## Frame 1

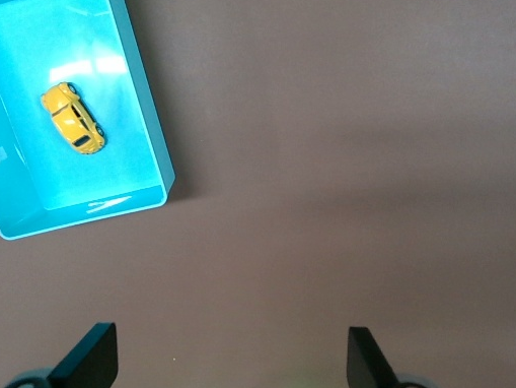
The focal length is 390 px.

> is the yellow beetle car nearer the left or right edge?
left
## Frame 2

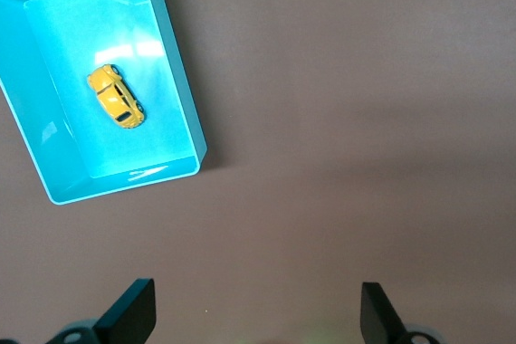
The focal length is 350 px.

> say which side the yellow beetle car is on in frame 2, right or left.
left
